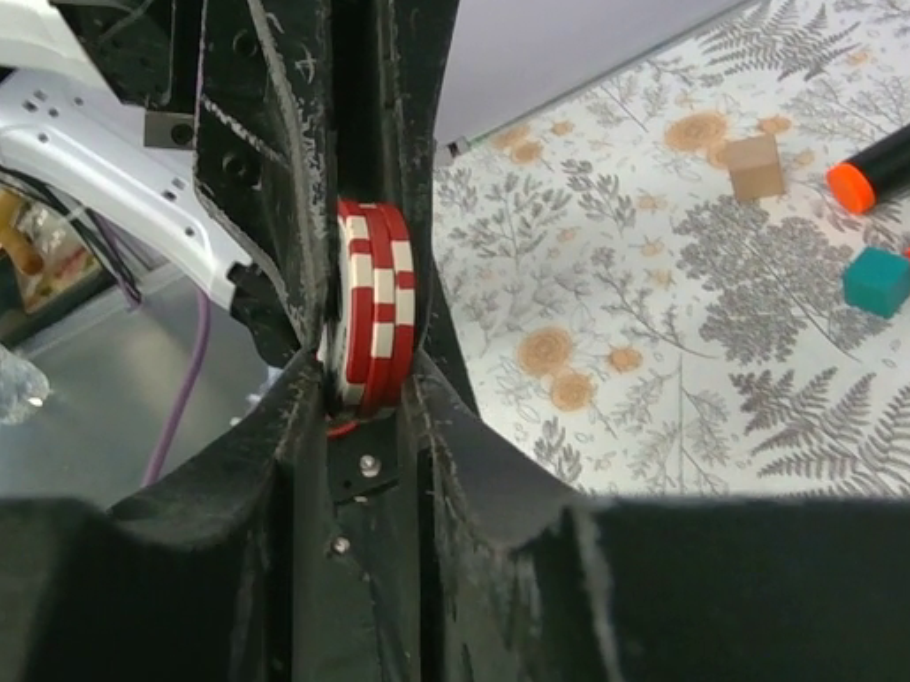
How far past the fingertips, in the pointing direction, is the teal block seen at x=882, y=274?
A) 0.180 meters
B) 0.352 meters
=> A
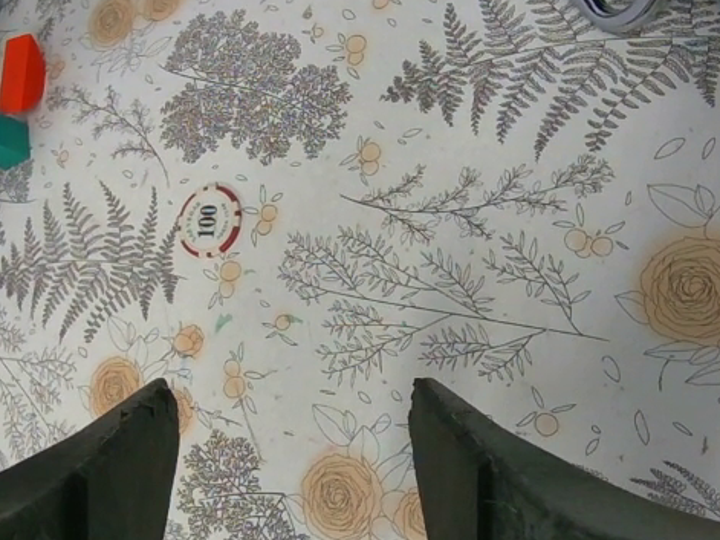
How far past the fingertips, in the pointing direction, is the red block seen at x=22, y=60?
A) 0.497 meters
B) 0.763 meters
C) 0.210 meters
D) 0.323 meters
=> D
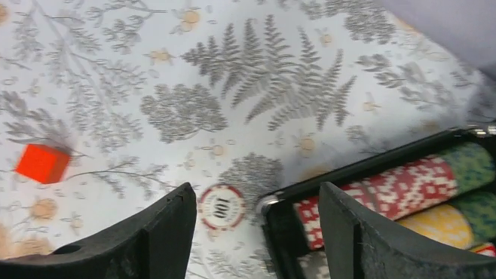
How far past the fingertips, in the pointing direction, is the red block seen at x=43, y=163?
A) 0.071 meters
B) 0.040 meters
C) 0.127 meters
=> A
